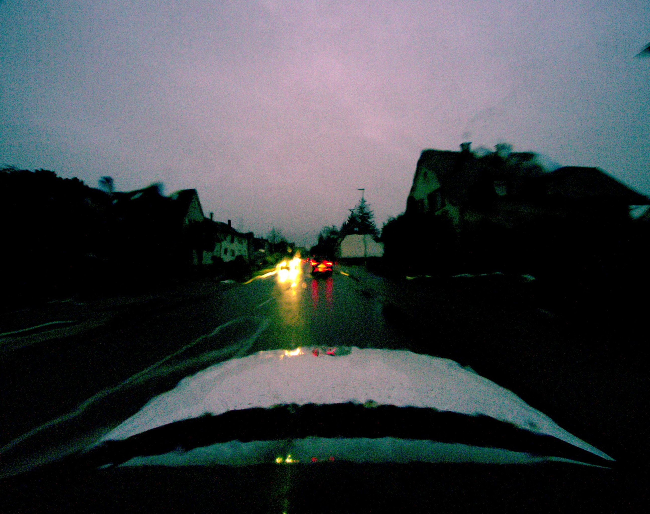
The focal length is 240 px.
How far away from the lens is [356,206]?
25171 millimetres

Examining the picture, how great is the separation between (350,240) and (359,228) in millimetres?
4070

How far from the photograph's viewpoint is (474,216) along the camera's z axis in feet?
55.1

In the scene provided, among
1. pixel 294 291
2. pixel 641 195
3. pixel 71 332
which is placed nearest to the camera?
pixel 71 332

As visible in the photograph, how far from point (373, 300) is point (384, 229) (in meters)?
8.93

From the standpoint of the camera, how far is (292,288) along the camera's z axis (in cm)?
1258

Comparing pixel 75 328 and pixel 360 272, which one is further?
pixel 360 272

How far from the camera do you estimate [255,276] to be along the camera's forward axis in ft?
69.0

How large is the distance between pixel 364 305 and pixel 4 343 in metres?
8.11

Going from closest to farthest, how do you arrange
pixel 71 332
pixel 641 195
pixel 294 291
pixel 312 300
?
pixel 71 332 < pixel 312 300 < pixel 294 291 < pixel 641 195

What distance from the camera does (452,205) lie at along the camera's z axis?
57.8 feet

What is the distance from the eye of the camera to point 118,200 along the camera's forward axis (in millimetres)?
26304

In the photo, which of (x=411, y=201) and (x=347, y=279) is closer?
(x=411, y=201)

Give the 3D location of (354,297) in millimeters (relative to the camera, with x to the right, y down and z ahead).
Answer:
(954, 1564, 9140)

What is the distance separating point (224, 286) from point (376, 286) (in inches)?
371

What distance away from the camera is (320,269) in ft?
63.1

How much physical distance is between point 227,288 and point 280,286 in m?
3.32

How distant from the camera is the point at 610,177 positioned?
2112 cm

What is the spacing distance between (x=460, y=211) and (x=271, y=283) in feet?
44.8

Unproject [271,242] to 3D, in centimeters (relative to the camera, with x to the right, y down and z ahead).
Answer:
(-1636, -356, 6909)

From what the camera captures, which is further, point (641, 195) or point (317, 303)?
point (641, 195)

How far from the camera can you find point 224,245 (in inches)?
1887

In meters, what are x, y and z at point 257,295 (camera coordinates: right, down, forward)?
(-3.07, 1.68, 10.34)
